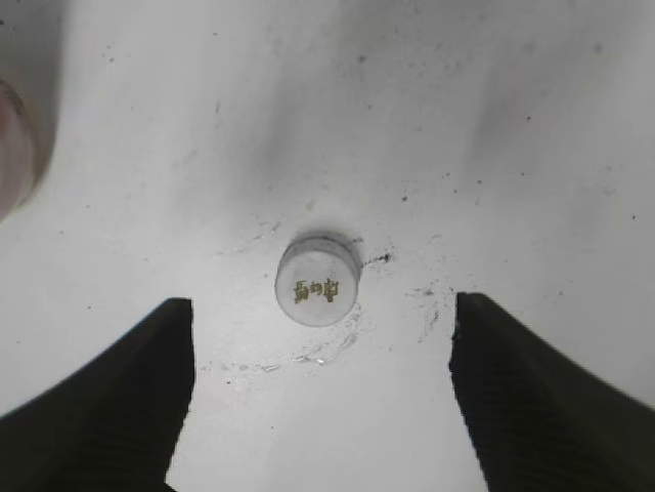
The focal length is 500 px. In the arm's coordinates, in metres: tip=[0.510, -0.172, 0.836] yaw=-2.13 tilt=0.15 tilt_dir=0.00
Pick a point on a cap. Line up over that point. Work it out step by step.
Cap: at (318, 283)
Where the gripper would land: (333, 261)
Offset right in the image ≈ -0.005 m
Offset up in the image ≈ -0.008 m
Image right, in the arm's axes = (cos(yaw), sin(yaw)) = (cos(-2.13), sin(-2.13)) = (-0.531, -0.848)
Image up, in the arm's axes = (-sin(yaw), cos(yaw)) = (0.848, -0.531)
Move = offset right × image right + offset up × image up = -0.005 × (-0.531, -0.848) + (-0.008) × (0.848, -0.531) = (-0.004, 0.008) m
Goal = tip + move = (0.510, -0.172) + (-0.004, 0.008) = (0.506, -0.164) m
Distance to move = √((-0.004)² + 0.008²) = 0.009 m
Lined up before the move (within 0.02 m)? 0.009 < 0.02, so yes
